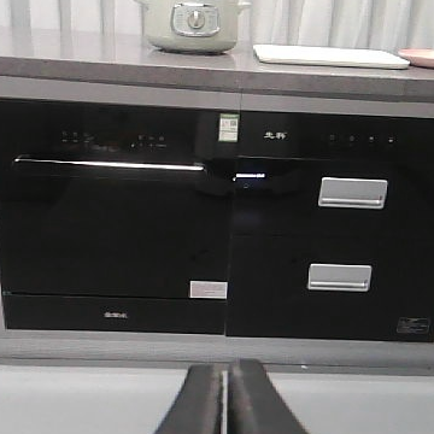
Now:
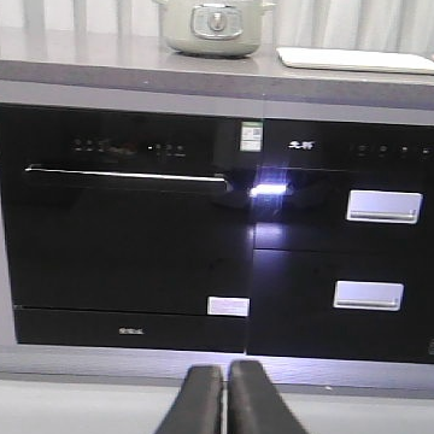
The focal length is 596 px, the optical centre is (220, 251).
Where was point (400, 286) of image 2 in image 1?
[369, 268]
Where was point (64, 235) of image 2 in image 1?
[52, 223]
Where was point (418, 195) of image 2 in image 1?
[385, 182]
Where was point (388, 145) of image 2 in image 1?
[356, 135]
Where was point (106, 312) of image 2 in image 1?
[93, 297]
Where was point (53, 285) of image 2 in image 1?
[42, 271]
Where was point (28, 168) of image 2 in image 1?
[17, 158]
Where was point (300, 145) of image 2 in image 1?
[274, 135]
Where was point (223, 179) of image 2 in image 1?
[202, 167]
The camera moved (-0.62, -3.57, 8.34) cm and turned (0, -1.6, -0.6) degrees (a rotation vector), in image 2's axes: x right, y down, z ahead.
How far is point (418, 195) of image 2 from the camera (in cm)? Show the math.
In image 1: (385, 182)
Lens distortion: small
With the camera's turn undone = (385, 182) rotated by (0, 1.6, 0.6) degrees = (404, 183)
Parallax in x = 404 - 418 = -14 px
Pixels from centre = 404 - 220 = 184 px
Depth = (focal length * move right - pixels from centre * move ahead) / parallax = (596 * (-0.62) - 184 * 8.34) / (-14) = (-369.52 - 1534.56) / (-14) = -1904.08 / (-14) = 136.0 cm
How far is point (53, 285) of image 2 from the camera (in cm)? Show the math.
In image 1: (42, 271)
Lens distortion: small
With the camera's turn undone = (42, 271) rotated by (0, 1.6, 0.6) degrees = (60, 269)
Parallax in y = 269 - 285 = -16 px
Pixels from centre = 269 - 251 = 18 px
Depth = (focal length * move down - pixels from centre * move ahead) / parallax = (596 * (-3.57) - 18 * 8.34) / (-16) = (-2127.72 - 150.12) / (-16) = -2277.84 / (-16) = 142.4 cm
